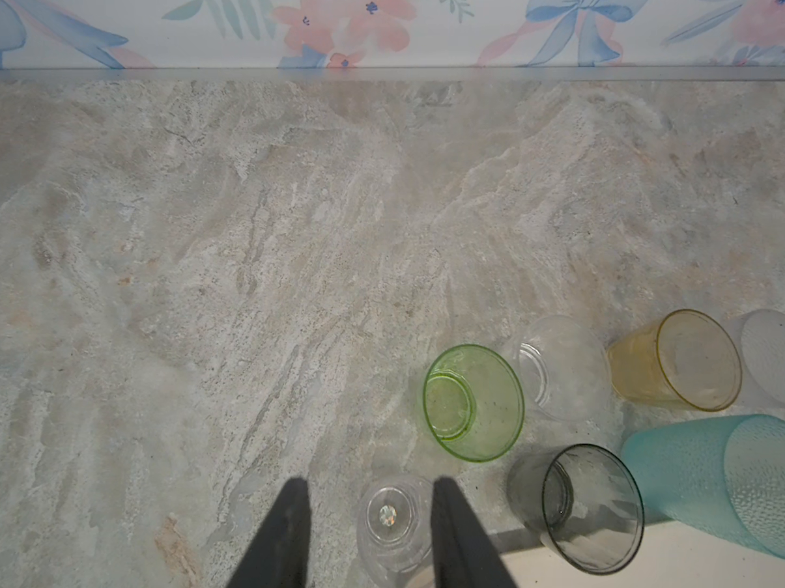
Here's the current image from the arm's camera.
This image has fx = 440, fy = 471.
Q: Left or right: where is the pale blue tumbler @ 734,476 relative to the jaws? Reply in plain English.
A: From the hand's current position, the pale blue tumbler @ 734,476 is to the right.
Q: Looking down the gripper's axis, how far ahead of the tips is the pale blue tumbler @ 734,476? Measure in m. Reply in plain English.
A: Along the tool axis, the pale blue tumbler @ 734,476 sits beyond the tool tip by 0.13 m.
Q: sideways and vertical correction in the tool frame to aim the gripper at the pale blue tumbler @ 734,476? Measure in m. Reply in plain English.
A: In the gripper's own frame, pointing the fingers straight at the pale blue tumbler @ 734,476 calls for a shift of 0.23 m right and 0.16 m down.
